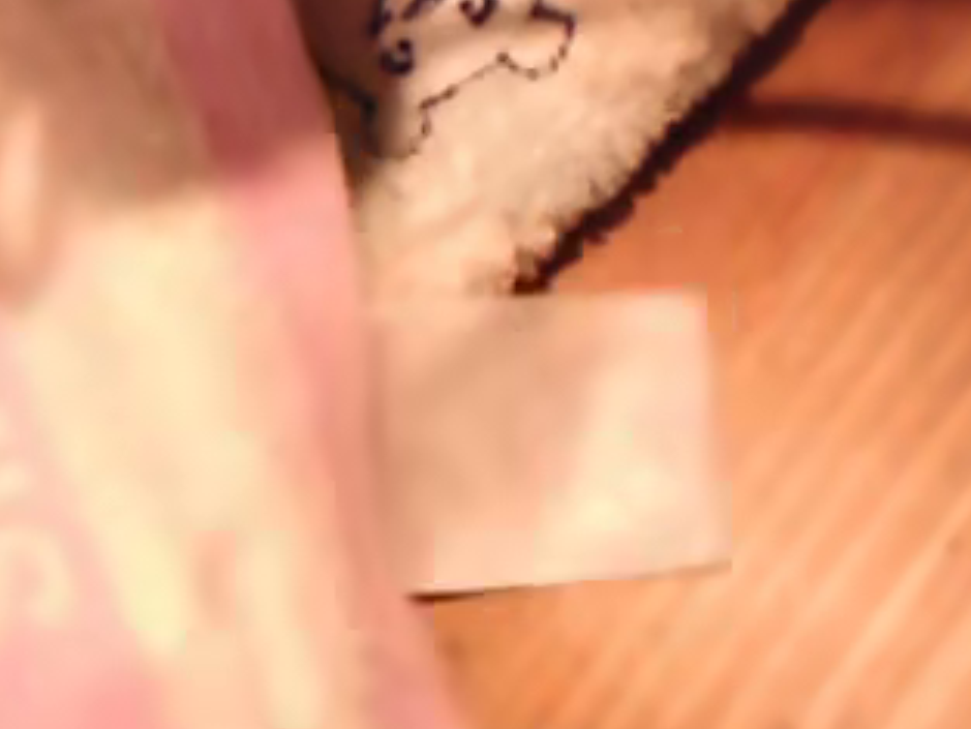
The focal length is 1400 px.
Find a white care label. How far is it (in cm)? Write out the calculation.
Position in the image: (556, 435)
Endpoints: (386, 455), (717, 426)
Apparent size = √((717 - 386)² + (455 - 426)²) = 332 px
Physical size ≈ 3.3 cm
Depth = focal length · physical size / apparent size = 1400 · 3.3 / 332 = 13.9 cm
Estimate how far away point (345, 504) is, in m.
0.140
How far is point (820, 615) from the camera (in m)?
0.134
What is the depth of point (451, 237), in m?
0.145
